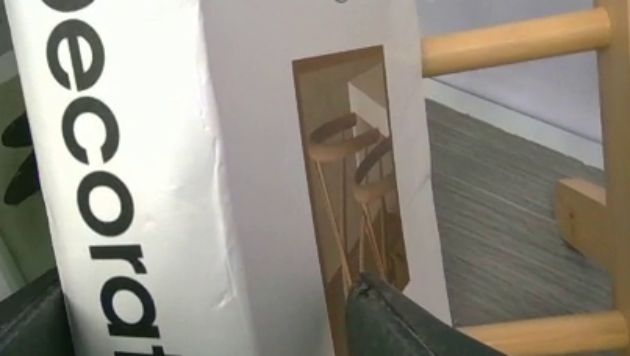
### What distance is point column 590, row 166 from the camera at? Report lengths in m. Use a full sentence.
In camera coordinates, point column 590, row 166 has a depth of 0.369 m.

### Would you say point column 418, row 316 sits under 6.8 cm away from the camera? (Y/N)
N.

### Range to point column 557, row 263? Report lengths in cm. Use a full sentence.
The distance from the camera to point column 557, row 263 is 34.2 cm.

